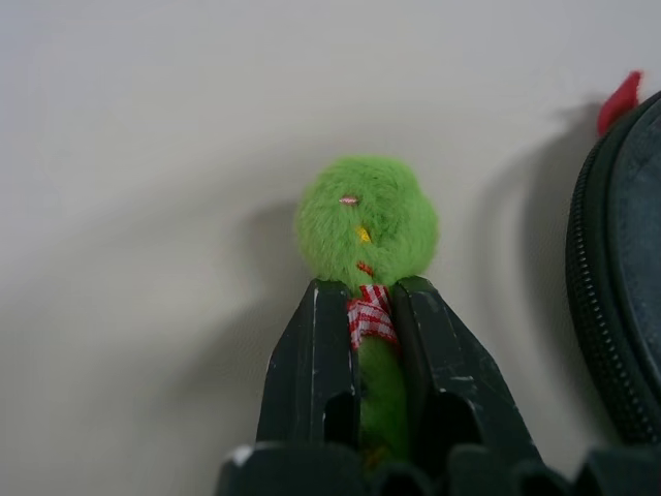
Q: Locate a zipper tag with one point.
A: (621, 103)
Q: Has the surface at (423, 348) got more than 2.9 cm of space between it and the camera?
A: Yes.
